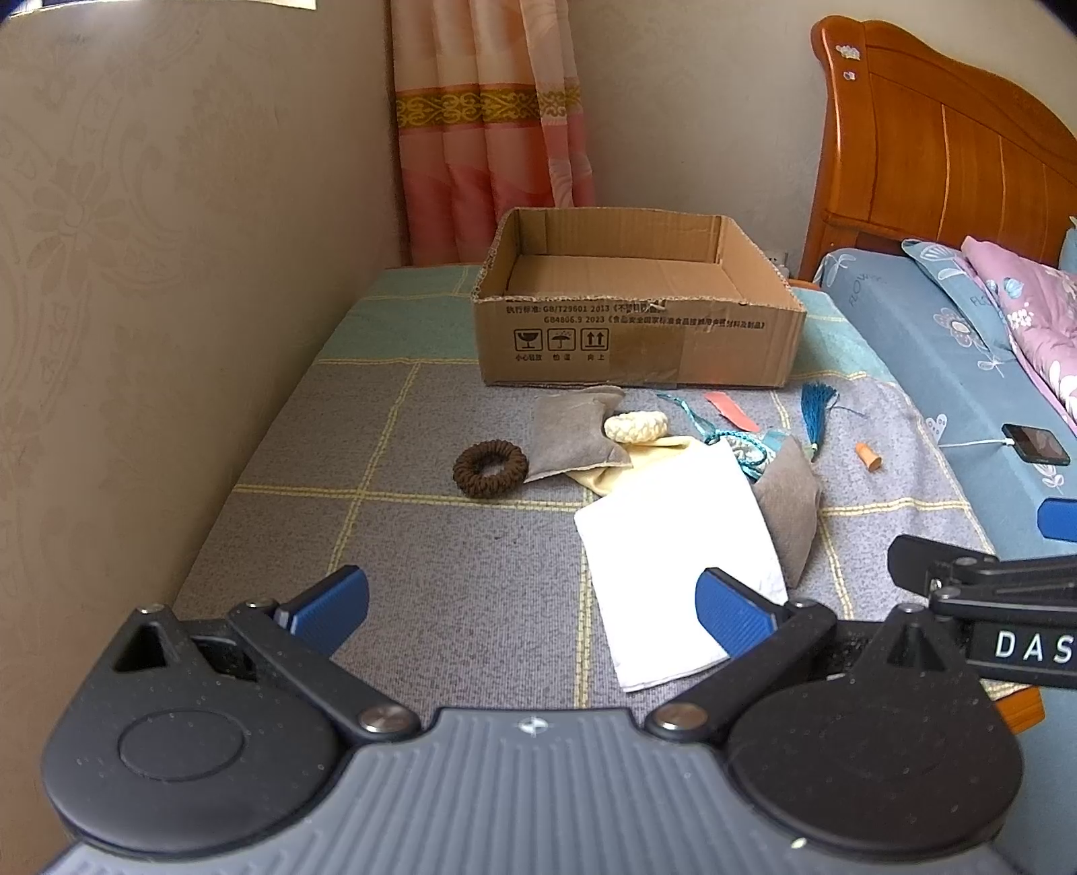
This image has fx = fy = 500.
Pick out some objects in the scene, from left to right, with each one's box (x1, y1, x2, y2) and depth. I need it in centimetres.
1. pink curtain: [392, 0, 594, 265], 66.2 cm
2. brown hair tie: [453, 440, 528, 499], 31.3 cm
3. cardboard box: [473, 208, 805, 387], 33.7 cm
4. gray fabric pouch: [525, 386, 631, 483], 32.1 cm
5. white cloth: [575, 440, 788, 691], 25.5 cm
6. cream knitted object: [604, 411, 668, 444], 29.9 cm
7. red paper strip: [704, 391, 761, 432], 36.7 cm
8. gray fabric pouch: [753, 437, 821, 590], 24.9 cm
9. blue tassel: [801, 382, 837, 460], 36.5 cm

